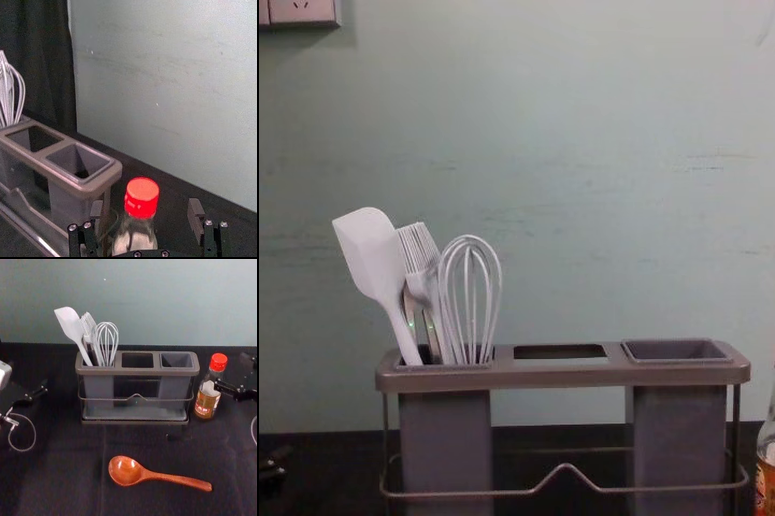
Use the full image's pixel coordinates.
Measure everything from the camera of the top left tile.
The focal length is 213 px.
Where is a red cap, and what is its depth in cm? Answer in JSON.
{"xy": [142, 196], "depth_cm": 17.8}
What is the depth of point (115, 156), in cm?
52.4
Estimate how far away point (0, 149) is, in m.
0.29
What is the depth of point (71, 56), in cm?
91.4
